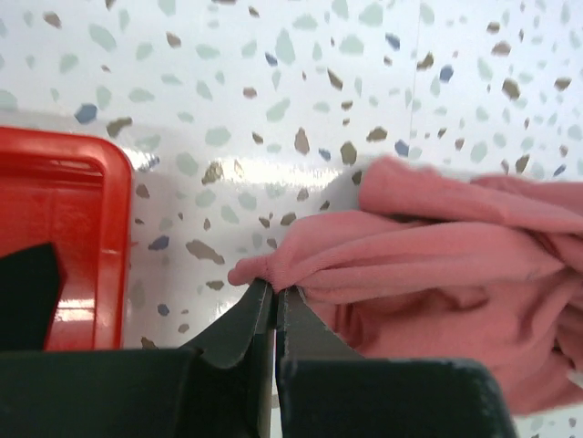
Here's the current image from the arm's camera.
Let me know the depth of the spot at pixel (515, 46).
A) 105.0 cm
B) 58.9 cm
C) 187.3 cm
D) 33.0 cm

D

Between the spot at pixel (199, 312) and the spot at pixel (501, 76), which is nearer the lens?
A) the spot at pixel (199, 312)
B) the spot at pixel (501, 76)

A

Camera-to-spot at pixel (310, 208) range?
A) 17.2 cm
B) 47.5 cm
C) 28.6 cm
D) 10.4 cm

C

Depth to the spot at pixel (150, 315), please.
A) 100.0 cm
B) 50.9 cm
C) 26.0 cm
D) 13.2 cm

C

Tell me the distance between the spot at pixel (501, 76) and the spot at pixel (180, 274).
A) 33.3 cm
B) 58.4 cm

A

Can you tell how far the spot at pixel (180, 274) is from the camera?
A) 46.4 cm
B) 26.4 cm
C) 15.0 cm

B

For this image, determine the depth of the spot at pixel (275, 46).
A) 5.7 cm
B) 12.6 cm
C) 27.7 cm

C

